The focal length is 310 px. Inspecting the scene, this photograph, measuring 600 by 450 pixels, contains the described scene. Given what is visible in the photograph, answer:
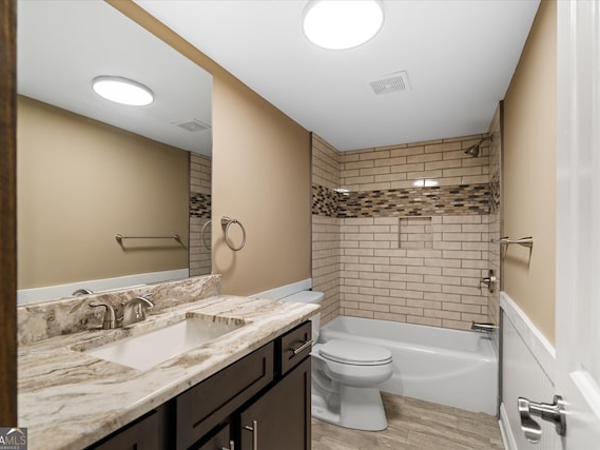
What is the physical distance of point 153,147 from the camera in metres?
1.44

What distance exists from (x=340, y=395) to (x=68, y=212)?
7.05 ft

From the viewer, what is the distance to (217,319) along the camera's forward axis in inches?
52.2

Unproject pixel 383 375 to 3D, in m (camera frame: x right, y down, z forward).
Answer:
(0.58, 1.06, 2.16)

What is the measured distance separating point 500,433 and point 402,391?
701mm

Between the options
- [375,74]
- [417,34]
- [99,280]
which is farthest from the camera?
[375,74]

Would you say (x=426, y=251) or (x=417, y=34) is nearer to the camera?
(x=417, y=34)

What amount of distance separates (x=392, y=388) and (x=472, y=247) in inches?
60.8

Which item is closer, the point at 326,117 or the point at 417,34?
the point at 417,34

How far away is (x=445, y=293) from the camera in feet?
10.3

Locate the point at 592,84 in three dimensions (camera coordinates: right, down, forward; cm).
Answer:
(46, -22, 49)

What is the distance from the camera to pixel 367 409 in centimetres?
222

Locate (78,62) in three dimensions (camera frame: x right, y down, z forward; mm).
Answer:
(-853, -626, 1178)

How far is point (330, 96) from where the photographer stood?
7.27 ft

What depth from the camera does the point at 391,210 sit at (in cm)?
340

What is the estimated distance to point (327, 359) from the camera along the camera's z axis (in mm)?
2311

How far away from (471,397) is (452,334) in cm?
71

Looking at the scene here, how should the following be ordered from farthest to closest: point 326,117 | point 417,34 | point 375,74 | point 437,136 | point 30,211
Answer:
point 437,136
point 326,117
point 375,74
point 417,34
point 30,211

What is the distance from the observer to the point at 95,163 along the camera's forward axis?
46.9 inches

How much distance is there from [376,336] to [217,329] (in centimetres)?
241

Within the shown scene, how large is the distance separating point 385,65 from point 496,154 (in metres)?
1.28

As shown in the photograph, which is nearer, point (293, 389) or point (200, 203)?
point (293, 389)

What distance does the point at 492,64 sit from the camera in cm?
179
